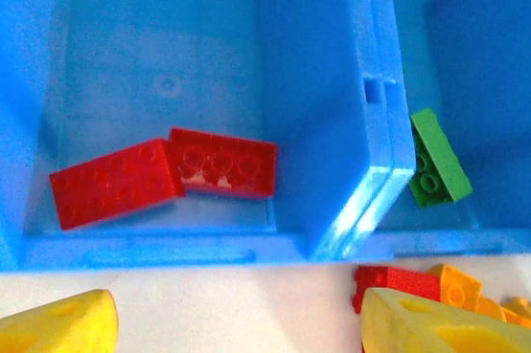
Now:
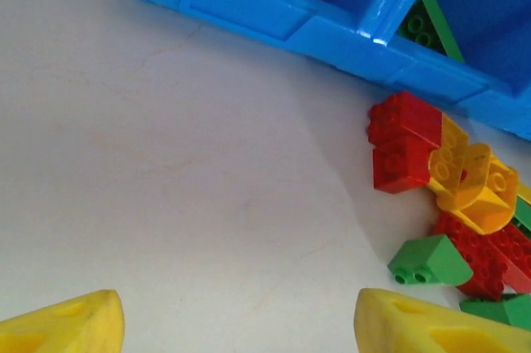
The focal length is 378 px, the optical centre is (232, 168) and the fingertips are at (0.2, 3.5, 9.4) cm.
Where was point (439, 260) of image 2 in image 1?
out of view
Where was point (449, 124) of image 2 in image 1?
[455, 275]
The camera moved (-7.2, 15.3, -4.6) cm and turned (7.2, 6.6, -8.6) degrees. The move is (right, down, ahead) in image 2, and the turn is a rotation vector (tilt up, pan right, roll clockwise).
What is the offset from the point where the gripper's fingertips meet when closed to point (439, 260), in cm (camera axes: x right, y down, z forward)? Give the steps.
Match in image 1: out of view, so can't triangulate
Depth ≈ 23.0 cm
Right of the camera = (x - centre x) · depth / focal length = (439 - 232) · 23.0 / 378 = 12.6 cm
Down from the camera = (y - centre y) · depth / focal length = (260 - 168) · 23.0 / 378 = 5.6 cm
Offset = (right, down, depth) - fingertips = (12.6, 5.6, 23.0) - (0.2, 3.5, 9.4) = (12.4, 2.1, 13.6) cm
Is that point where the fingertips would close? no
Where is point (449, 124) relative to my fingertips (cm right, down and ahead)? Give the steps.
Match in image 1: (455, 275)
Lens distortion: small
With the camera's turn undone = (455, 275) rotated by (-7.2, -6.6, 8.6) degrees = (388, 350)
Disparity in y = 350 - 124 = 226 px
Pixels from centre = 350 - 168 = 182 px
Depth = (focal length · move down - pixels from centre · move ahead) / disparity = (378 · 15.3 - 182 · (-4.6)) / 226 = (5783.4 - (-837.2)) / 226 = 6620.6 / 226 = 29.3 cm
Right of the camera ≈ 17.0 cm
Down from the camera ≈ -3.4 cm
Offset = (right, down, depth) - fingertips = (17.0, -3.4, 29.3) - (0.2, 3.5, 9.4) = (16.8, -6.9, 19.9) cm
Is that point where the fingertips would close? no
